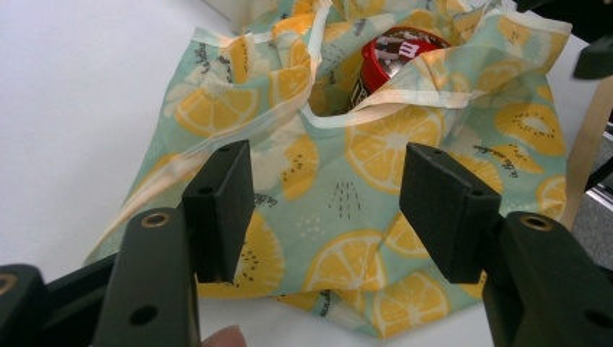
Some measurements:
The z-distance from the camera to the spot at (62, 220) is 17 cm.
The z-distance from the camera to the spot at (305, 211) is 15 cm.
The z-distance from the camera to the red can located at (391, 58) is 18 cm.
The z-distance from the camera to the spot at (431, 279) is 17 cm.
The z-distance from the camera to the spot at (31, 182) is 18 cm.
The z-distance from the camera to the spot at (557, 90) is 33 cm.
